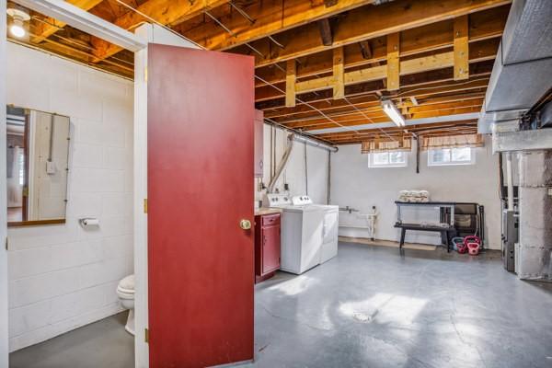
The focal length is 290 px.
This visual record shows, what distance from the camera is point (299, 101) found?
12.8ft

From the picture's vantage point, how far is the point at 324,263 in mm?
4707

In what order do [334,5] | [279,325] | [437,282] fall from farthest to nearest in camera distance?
[437,282] > [279,325] > [334,5]

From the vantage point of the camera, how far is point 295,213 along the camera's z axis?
4.16 meters

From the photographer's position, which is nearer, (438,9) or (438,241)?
(438,9)

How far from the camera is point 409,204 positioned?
612cm

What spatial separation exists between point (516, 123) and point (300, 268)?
11.1 feet

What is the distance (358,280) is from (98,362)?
3.00 meters

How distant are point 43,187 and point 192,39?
1.78 meters

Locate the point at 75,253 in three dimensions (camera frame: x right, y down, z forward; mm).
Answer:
(-1779, 618, 2549)

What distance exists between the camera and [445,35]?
2406 millimetres

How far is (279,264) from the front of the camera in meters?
4.17

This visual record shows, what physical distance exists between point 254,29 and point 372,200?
5.57 metres

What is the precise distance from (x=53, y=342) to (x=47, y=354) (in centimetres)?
19

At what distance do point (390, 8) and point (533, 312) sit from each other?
324 centimetres

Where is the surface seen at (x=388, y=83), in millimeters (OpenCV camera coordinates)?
(1032, -923, 2625)

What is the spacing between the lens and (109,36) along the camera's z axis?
1.79 metres

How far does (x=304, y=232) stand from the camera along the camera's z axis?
4.14 metres

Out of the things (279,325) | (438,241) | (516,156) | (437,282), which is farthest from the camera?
(438,241)

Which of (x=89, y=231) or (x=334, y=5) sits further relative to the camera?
(x=89, y=231)

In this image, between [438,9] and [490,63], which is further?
[490,63]

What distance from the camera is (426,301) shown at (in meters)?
3.19

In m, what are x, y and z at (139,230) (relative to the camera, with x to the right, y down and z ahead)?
(-0.88, 0.30, 1.85)
